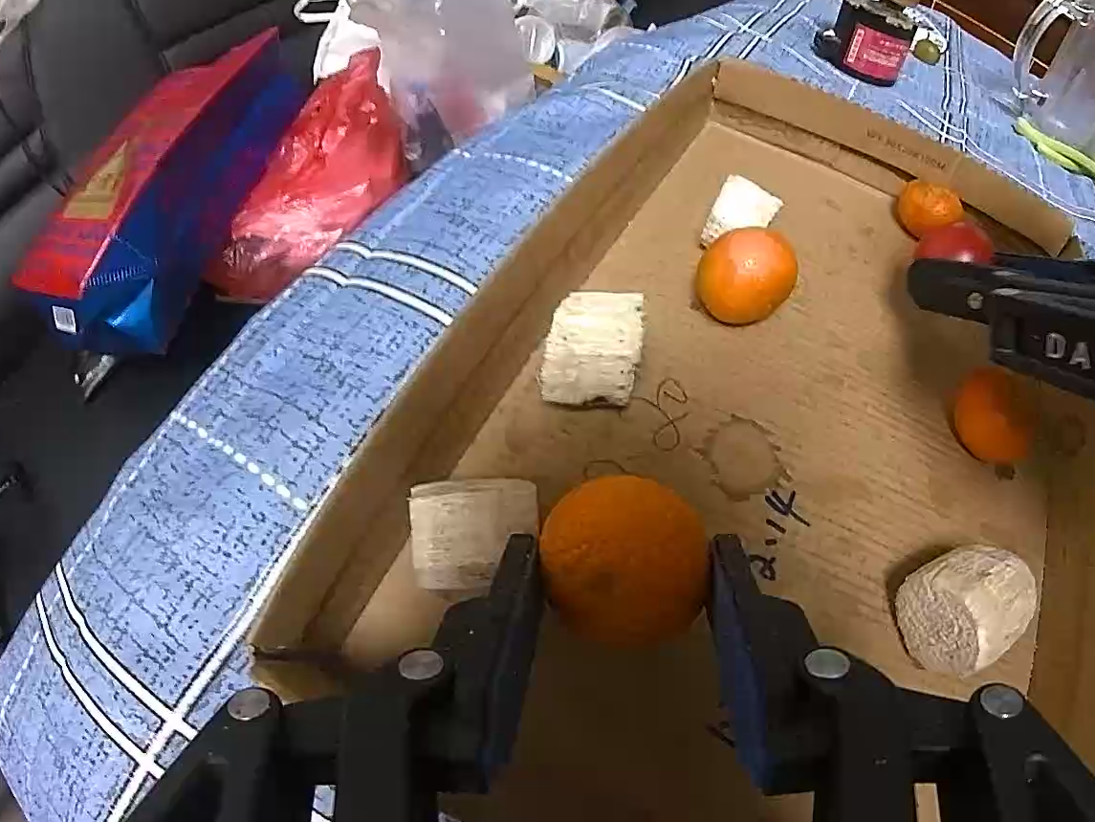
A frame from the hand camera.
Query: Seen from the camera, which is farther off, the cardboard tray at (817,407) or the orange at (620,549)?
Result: the cardboard tray
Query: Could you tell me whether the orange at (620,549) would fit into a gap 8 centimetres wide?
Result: yes
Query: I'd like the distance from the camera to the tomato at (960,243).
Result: Maybe 18.3 centimetres.
